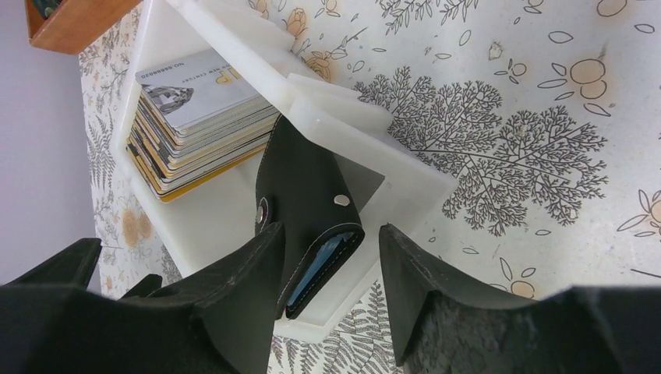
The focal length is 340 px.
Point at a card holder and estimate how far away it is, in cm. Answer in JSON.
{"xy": [308, 194], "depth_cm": 15.9}
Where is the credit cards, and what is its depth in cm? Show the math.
Position in the image: (199, 105)
Endpoints: (165, 63), (223, 170)
Apparent size = √((223 − 165)² + (170 − 63)²) = 122 px
Actual size ≈ 6.9 cm
Distance = focal length × actual size ÷ apparent size = 340 × 6.9 ÷ 122 = 19.2 cm
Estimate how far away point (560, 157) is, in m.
0.139
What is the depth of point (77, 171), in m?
0.485
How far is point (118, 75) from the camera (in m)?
0.384
